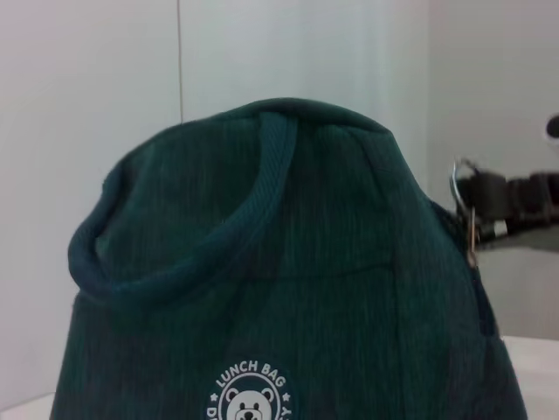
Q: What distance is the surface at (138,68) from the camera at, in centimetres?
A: Approx. 57.4 cm
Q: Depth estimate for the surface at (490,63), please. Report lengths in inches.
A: Approx. 51.5 in
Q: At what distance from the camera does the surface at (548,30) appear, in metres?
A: Approx. 1.250 m
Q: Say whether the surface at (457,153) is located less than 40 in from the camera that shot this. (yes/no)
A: No
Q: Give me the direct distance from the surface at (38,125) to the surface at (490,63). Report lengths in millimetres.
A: Approx. 1144 mm
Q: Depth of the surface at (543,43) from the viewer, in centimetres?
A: Approx. 125.6 cm
